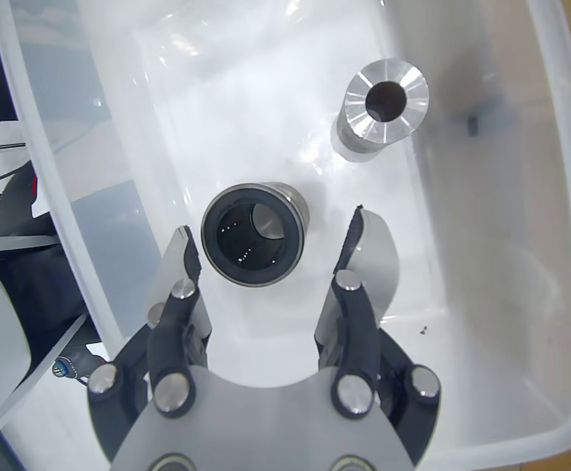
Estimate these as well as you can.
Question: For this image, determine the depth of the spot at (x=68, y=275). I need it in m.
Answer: 0.494 metres.

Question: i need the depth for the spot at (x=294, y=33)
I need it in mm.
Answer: 151 millimetres.

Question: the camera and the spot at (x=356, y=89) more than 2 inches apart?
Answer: Yes.

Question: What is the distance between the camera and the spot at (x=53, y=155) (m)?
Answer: 0.096 metres.

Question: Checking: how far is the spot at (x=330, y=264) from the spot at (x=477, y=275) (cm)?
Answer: 8.9 centimetres.

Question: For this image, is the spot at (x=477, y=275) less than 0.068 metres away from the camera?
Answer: No.

